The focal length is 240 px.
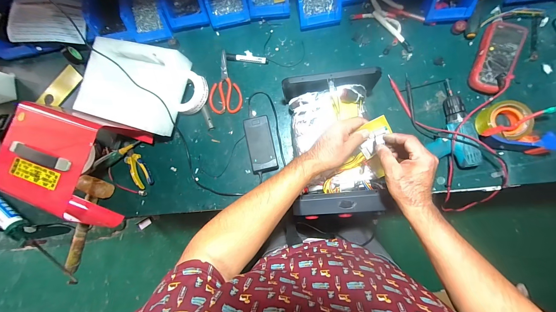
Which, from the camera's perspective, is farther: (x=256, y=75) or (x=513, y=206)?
(x=513, y=206)

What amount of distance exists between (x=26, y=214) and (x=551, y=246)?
226.9 cm

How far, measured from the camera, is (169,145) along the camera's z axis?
28.23 inches

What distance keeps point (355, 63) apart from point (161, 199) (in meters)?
0.692

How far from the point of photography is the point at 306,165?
16.01 inches

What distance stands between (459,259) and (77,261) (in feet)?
3.127

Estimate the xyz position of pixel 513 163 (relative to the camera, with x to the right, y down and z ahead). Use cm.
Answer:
(60.9, 2.0, 61.2)

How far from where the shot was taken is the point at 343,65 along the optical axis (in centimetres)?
68.8

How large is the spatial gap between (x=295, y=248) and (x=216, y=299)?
0.717ft

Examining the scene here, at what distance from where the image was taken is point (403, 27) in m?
0.657

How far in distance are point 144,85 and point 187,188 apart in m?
0.316

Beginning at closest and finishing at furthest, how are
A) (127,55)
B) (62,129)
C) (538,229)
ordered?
1. (62,129)
2. (127,55)
3. (538,229)

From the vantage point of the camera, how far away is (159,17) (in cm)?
68.3

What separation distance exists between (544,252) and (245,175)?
1636mm

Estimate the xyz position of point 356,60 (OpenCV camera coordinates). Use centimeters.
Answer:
(22.6, -27.5, 68.1)

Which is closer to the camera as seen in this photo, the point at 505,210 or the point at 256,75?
the point at 256,75

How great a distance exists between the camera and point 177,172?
71.0cm

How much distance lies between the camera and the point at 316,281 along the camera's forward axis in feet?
0.997

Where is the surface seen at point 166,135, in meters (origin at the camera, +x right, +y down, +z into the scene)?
(-0.316, -0.059, 0.669)

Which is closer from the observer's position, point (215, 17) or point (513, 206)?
point (215, 17)

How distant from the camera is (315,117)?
0.575 m

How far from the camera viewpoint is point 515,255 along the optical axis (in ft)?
4.101

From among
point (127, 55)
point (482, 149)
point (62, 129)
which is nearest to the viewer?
point (62, 129)
